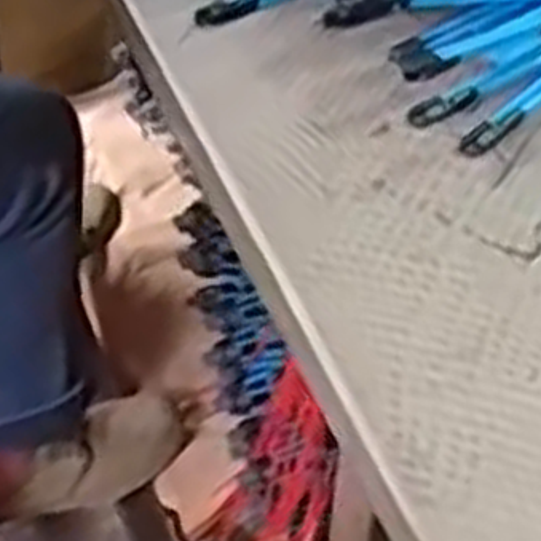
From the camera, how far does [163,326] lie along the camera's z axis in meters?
1.307

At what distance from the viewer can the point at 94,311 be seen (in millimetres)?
1374

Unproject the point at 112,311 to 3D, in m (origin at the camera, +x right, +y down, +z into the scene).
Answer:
(-0.171, 0.045, 1.361)

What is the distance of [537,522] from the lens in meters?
0.412

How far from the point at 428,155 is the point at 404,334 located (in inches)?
4.31

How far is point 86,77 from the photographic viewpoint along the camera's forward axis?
1.680 m

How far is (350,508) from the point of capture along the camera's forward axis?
518mm

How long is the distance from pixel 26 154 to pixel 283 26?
34.7 centimetres

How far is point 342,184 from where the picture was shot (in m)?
0.532

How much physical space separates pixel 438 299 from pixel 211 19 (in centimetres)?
20.2

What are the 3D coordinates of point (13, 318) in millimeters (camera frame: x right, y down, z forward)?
(-201, 38, 985)

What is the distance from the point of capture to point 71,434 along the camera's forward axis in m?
1.116

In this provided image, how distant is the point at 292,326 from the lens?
486mm

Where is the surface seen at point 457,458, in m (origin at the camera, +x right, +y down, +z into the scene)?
(0.064, 0.064, 0.428)

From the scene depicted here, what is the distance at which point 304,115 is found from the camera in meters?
0.568

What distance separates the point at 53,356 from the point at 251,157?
53.4 cm

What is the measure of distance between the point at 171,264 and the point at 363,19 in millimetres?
697
